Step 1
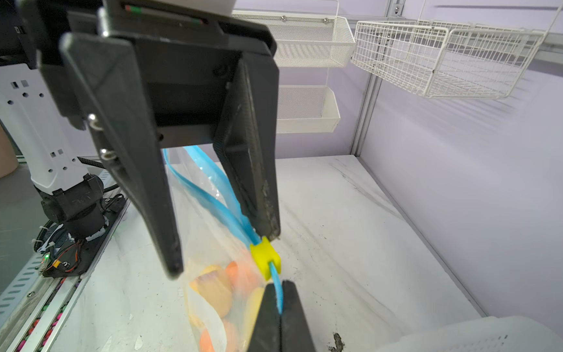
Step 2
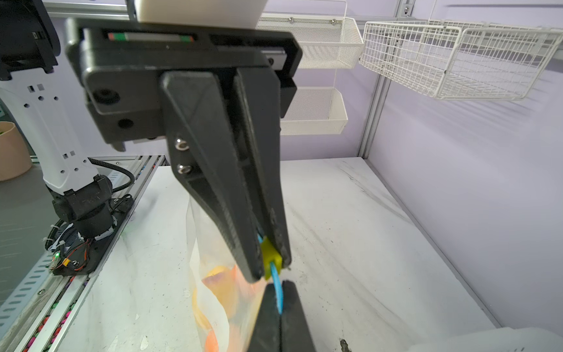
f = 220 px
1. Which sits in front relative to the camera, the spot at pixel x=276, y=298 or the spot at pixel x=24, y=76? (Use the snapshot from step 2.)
It's the spot at pixel x=276, y=298.
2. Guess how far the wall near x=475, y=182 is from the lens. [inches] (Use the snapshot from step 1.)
Somewhere near 17.0 in.
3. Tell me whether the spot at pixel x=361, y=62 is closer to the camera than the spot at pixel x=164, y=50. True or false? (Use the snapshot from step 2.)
false
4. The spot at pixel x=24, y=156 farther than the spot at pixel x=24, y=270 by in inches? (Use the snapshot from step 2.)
About 8.3 in.
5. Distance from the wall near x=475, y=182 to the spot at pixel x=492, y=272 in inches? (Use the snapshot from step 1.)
Estimated: 6.0 in.
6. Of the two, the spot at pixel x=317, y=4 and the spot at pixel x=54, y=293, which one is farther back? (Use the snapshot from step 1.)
It would be the spot at pixel x=317, y=4.
